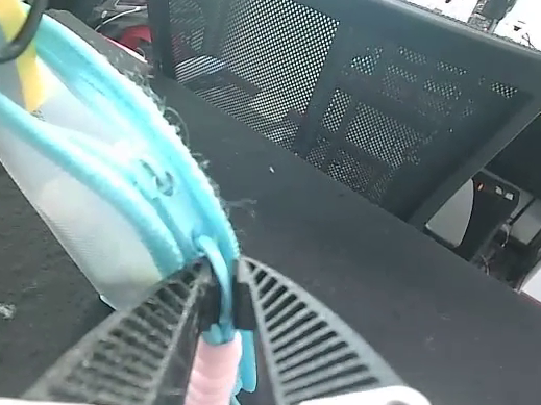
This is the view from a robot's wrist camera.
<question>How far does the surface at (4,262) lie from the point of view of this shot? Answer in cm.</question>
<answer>29.3 centimetres, roughly.</answer>
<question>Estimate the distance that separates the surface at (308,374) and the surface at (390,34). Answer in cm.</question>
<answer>About 43.9 centimetres, straight-line.</answer>
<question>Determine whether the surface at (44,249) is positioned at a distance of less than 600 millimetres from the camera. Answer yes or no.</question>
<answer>Yes.</answer>
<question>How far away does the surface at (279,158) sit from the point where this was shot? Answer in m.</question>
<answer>That's 0.487 metres.</answer>
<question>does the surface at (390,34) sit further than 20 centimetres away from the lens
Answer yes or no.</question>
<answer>Yes.</answer>
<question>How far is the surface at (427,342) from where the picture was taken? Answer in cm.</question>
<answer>That's 34.7 centimetres.</answer>
